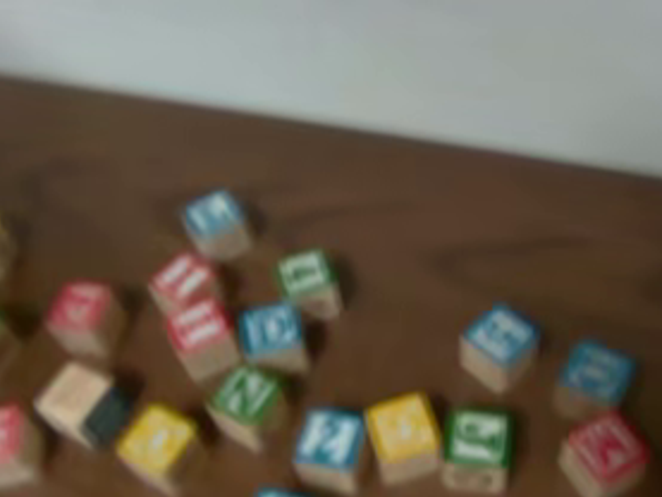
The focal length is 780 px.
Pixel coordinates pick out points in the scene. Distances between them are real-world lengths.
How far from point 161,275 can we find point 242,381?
3.72 inches

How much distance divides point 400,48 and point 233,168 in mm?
149

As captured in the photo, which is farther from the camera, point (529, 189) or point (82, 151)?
point (82, 151)

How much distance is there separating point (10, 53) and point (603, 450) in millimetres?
557

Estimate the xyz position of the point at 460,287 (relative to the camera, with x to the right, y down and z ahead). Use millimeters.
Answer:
(81, 24, 474)

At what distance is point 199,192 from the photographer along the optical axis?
0.559m

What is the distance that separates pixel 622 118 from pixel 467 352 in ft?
0.631

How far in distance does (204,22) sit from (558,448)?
37.2 centimetres

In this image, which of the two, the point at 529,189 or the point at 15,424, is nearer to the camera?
the point at 15,424

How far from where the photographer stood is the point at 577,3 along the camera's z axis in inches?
17.28

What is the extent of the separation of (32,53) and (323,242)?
314 millimetres

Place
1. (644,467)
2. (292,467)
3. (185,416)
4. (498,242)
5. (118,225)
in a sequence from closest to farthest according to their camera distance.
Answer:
(644,467) → (292,467) → (185,416) → (498,242) → (118,225)

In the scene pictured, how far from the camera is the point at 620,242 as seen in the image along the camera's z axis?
477 mm

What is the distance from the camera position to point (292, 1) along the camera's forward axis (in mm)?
515

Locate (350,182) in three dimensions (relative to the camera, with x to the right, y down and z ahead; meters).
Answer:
(0.015, -0.045, 0.544)

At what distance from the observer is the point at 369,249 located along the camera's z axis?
50.4 centimetres

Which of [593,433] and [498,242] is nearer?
[593,433]

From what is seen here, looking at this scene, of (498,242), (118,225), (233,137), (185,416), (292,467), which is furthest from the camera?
(233,137)

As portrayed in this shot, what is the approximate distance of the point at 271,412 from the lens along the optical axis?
41.4cm

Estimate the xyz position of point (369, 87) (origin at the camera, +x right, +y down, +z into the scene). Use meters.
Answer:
(0.028, -0.113, 0.548)

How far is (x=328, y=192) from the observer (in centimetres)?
54.1

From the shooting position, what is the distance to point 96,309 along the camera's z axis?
0.465 metres

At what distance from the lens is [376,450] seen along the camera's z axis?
1.354 feet
